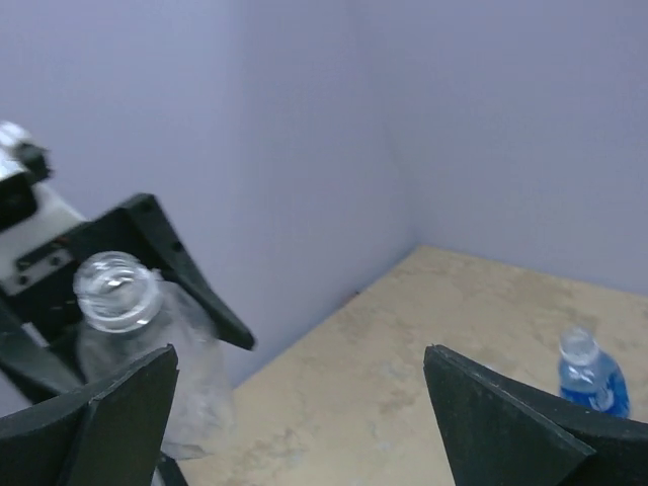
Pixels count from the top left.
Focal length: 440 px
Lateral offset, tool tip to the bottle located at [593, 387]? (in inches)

right by 10.6 inches

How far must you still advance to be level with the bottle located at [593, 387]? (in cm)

12.4 centimetres

